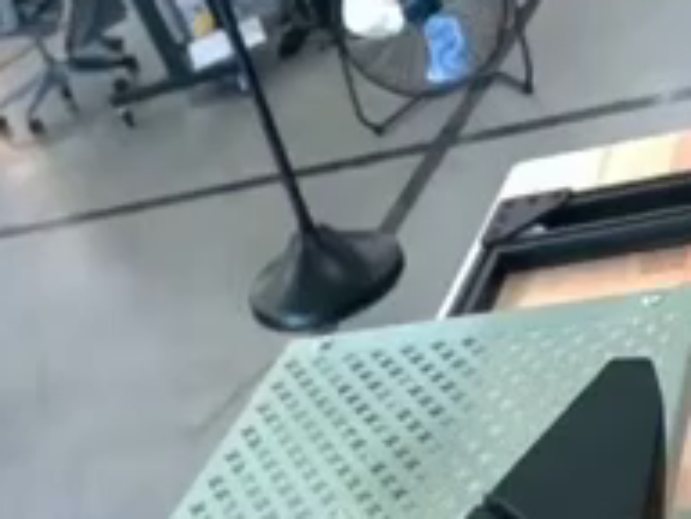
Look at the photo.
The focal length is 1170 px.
The spot at pixel (120, 318) is how far from the camera? No need to be exact. Tell me briefly. Maybe 11 feet.
What's the distance to the spot at pixel (210, 412) from the camera position? No need to be exact. Tell me briefly. Somewhere near 9 feet.
How far off is the spot at pixel (354, 117) from the spot at pixel (599, 455)? No need to be exact. Tell me briefly. roughly 12 feet
Give me the depth of the spot at pixel (577, 30). No need to be exact. Tell me briefly. Roughly 12 feet from the viewpoint.
Are the camera and the spot at pixel (70, 502) more than 6.1 feet apart? Return a boolean. true
